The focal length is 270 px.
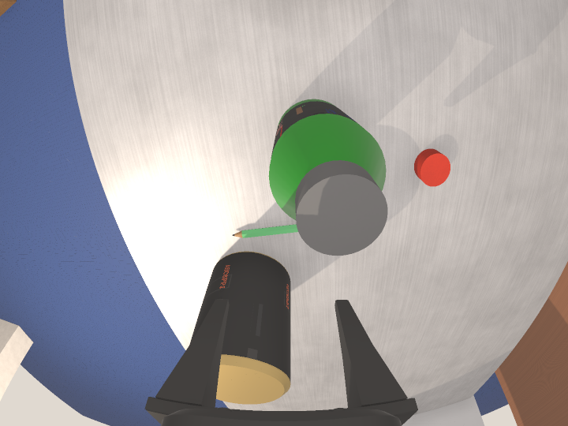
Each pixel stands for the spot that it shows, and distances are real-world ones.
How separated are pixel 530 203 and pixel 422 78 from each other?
0.187 metres

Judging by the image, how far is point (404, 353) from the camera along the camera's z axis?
32.3 centimetres

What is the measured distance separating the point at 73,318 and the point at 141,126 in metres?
1.925

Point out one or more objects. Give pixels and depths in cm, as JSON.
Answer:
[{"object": "can", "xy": [252, 327], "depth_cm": 16.2}, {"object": "bottle", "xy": [330, 179], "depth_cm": 7.9}, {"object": "pencil", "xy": [267, 231], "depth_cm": 21.6}, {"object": "cap", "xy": [431, 167], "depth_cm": 18.0}]

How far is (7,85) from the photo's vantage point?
649mm

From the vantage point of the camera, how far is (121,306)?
48.66 inches

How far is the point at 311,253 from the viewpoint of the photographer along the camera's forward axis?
23.4 cm

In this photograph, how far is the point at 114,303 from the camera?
1228 mm

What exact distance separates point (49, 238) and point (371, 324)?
1.503 meters

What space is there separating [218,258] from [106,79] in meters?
0.181

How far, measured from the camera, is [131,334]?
1.371 metres

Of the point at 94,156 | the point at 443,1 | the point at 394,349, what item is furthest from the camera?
the point at 394,349

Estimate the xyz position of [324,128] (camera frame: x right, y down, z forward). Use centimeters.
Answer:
(1.5, -3.2, 10.0)

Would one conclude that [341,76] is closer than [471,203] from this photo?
Yes

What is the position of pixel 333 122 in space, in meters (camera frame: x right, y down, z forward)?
(0.019, -0.035, 0.101)

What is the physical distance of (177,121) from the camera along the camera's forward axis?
0.589 feet

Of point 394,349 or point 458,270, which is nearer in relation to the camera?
point 458,270

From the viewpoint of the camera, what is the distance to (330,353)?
0.315m
